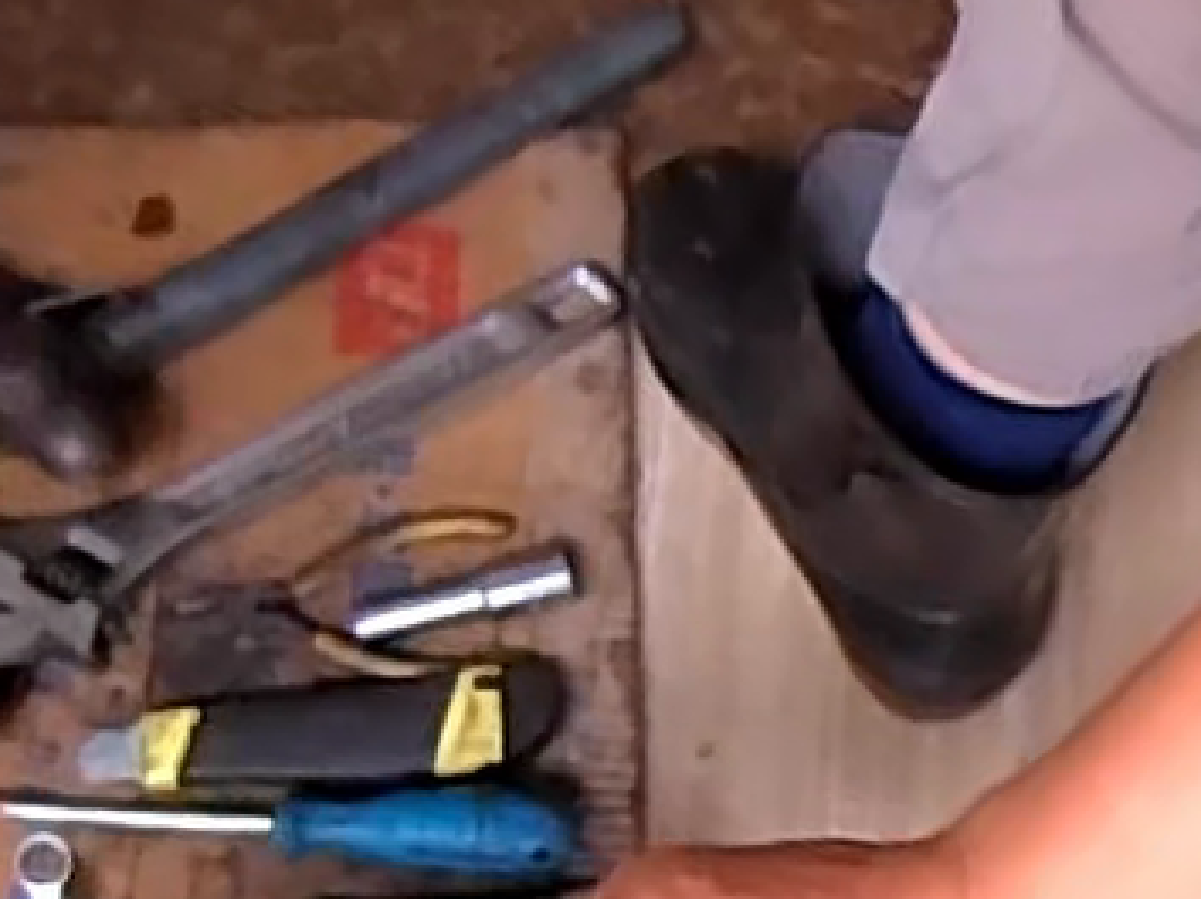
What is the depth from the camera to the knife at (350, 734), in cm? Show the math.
Opposite edges: (76, 767), (565, 709)
Actual span across the view ≈ 17.1 cm
Apparent span = √((565 - 76)² + (767 - 709)²) = 492 px
Focal length ≈ 2110 px
Depth = focal length · actual span / apparent span = 2110 · 17.1 / 492 = 73.3 cm
